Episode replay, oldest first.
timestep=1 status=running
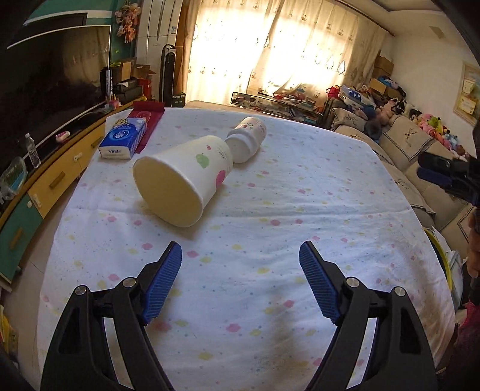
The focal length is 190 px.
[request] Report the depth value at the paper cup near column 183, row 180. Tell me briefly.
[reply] It's about 129 millimetres away.
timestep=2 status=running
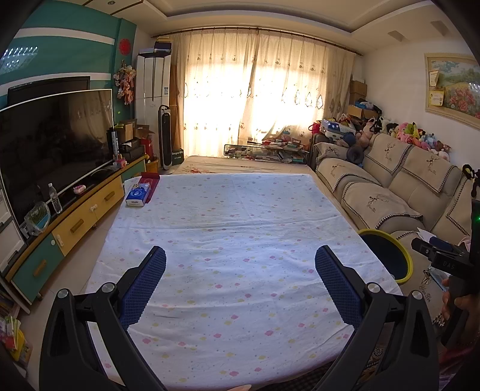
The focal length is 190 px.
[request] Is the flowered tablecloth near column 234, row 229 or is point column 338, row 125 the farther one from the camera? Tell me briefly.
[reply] My answer is point column 338, row 125.
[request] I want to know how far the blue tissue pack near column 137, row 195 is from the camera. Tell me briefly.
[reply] Estimated at 440 millimetres.
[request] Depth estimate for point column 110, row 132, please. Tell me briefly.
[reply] Around 1601 millimetres.
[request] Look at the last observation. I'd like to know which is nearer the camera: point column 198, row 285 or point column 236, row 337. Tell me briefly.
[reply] It's point column 236, row 337.
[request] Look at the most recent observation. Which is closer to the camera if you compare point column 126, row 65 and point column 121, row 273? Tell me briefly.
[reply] I'd say point column 121, row 273.
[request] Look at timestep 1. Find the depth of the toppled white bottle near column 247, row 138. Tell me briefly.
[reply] I'd estimate 234 millimetres.
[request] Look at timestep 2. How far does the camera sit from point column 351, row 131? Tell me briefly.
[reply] It's 2090 millimetres away.
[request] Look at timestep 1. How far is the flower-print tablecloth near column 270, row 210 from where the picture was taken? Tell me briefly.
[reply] It's roughly 203 millimetres from the lens.
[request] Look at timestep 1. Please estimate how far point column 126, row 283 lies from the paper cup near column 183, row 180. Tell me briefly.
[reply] Best guess: 81 millimetres.
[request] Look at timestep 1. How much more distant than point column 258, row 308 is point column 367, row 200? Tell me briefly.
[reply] 134 millimetres, approximately.
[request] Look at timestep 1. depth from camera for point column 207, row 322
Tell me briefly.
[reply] Roughly 111 millimetres.
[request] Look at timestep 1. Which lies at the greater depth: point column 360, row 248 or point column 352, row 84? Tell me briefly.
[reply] Point column 352, row 84 is the farther one.
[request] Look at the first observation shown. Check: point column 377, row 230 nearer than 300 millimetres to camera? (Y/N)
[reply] Y.
